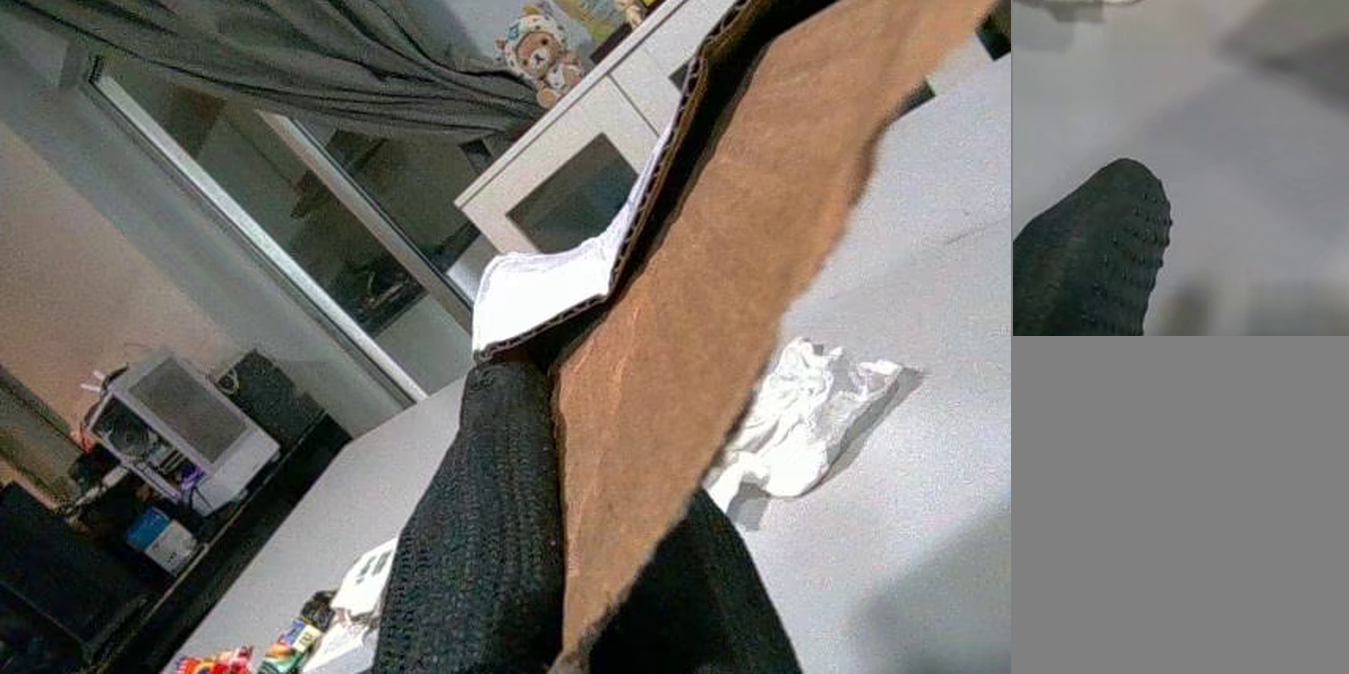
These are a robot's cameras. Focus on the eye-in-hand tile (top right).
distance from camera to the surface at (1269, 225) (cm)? 22.9
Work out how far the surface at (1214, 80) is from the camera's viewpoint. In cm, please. 29.6
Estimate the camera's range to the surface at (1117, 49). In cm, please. 31.6
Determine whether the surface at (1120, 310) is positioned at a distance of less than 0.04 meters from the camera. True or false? false
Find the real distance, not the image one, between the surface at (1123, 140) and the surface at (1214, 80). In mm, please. 55
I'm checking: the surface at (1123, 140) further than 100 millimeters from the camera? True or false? true
